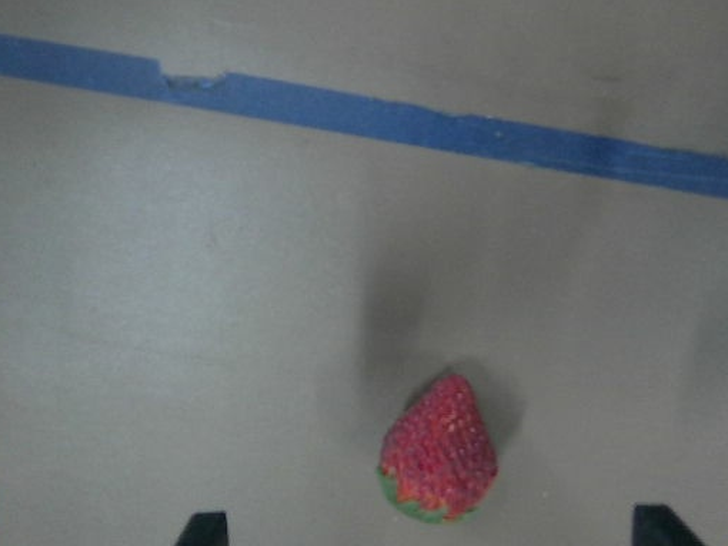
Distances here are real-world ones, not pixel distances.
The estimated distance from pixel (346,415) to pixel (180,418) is 49 millimetres.
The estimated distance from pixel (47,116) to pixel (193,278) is 54 millimetres.
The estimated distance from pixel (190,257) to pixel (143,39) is 55 millimetres.
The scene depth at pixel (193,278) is 180 millimetres.
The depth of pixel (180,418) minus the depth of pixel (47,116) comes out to 29 millimetres.
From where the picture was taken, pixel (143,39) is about 159 millimetres away.
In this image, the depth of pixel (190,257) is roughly 178 millimetres.
